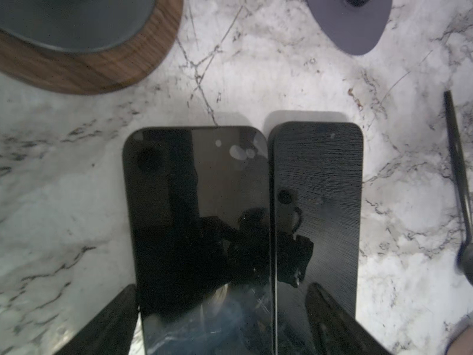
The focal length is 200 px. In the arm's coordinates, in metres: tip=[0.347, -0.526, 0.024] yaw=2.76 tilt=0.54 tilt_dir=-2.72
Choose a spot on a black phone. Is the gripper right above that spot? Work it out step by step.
Black phone: at (197, 172)
Where the gripper would land: (213, 287)
Offset right in the image ≈ -0.007 m
Offset up in the image ≈ 0.055 m
Image right, in the arm's axes = (cos(yaw), sin(yaw)) = (cos(2.76), sin(2.76)) = (-0.928, 0.372)
Image up, in the arm's axes = (-sin(yaw), cos(yaw)) = (-0.372, -0.928)
Move = offset right · image right + offset up · image up = -0.007 · (-0.928, 0.372) + 0.055 · (-0.372, -0.928) = (-0.014, -0.054) m
Goal = tip + move = (0.347, -0.526) + (-0.014, -0.054) = (0.333, -0.580) m
Distance to move = √((-0.014)² + (-0.054)²) = 0.056 m
Lined up (within 0.02 m)? 0.056 ≥ 0.02, so no
